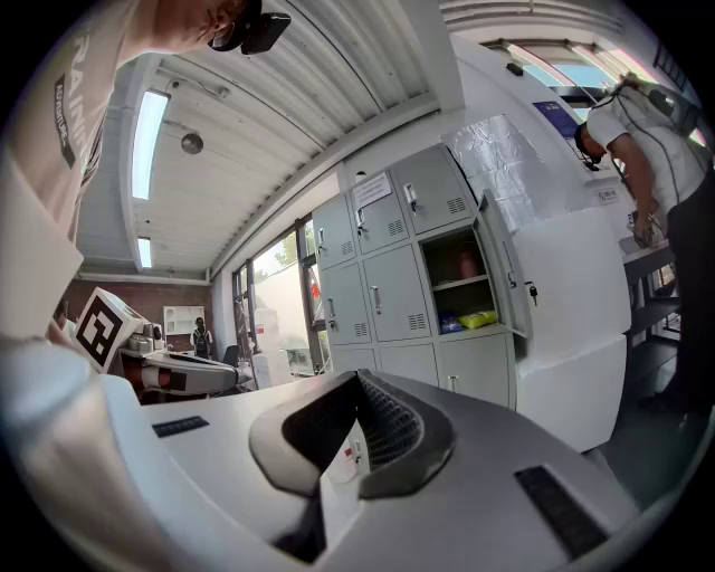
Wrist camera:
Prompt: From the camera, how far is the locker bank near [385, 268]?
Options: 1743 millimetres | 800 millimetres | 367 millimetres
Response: 800 millimetres

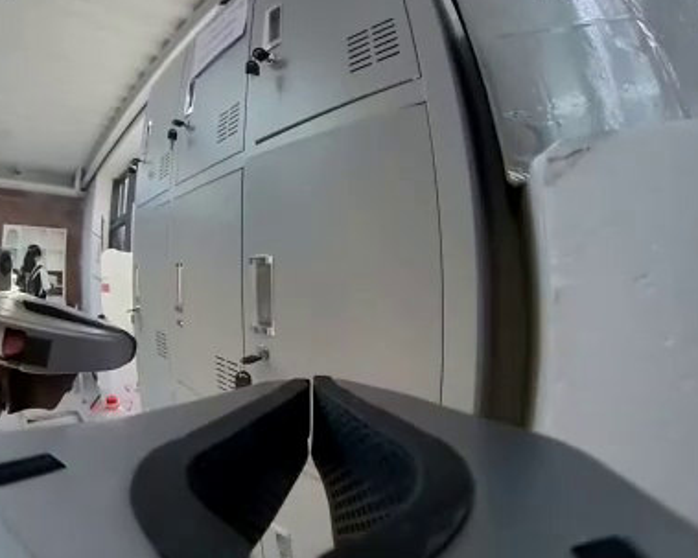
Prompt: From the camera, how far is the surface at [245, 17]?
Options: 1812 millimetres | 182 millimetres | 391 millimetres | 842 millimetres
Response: 391 millimetres

